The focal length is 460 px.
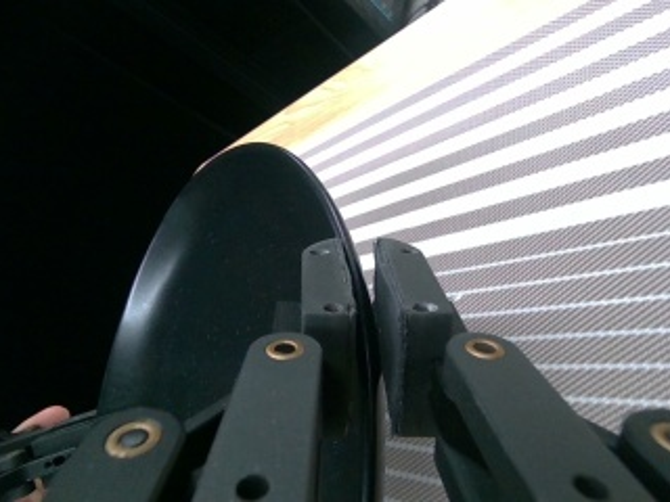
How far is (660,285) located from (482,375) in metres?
0.148

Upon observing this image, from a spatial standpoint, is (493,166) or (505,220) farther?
(493,166)

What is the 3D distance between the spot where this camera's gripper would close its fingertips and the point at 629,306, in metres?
0.127

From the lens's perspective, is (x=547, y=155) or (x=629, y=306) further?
(x=547, y=155)

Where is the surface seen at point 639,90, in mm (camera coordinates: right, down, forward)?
(138, -73, 209)

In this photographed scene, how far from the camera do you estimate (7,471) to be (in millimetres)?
200

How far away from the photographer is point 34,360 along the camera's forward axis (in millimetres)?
1033

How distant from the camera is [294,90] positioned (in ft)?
4.650

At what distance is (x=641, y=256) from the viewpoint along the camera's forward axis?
18.1cm

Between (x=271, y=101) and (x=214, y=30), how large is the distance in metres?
0.256

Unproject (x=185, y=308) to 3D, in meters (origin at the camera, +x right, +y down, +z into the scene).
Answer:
(-0.075, 0.029, 0.226)

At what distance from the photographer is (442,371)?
0.073 meters

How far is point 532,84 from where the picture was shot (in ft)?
0.837

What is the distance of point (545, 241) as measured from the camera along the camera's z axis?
0.700 ft

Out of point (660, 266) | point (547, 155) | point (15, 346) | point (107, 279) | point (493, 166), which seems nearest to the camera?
point (660, 266)

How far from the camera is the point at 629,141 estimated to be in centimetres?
20.3

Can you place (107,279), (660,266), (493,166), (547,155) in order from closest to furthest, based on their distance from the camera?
(660,266) → (547,155) → (493,166) → (107,279)

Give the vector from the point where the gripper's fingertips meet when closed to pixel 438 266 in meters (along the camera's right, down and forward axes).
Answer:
(0.051, 0.002, 0.140)

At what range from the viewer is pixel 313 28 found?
3.941 ft

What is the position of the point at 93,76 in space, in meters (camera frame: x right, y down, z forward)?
(-0.617, -0.446, 1.135)

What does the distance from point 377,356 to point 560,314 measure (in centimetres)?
13.5

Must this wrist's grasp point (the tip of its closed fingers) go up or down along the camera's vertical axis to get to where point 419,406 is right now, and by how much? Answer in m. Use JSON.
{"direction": "down", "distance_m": 0.021}

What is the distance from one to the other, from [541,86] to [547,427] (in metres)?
0.242

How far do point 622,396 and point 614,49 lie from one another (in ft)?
0.548

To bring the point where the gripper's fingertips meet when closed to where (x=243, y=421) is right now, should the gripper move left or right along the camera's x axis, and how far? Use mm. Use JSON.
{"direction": "left", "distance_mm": 17}

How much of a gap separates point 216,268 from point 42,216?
1.064 metres

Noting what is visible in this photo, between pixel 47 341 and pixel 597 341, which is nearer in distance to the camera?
pixel 597 341
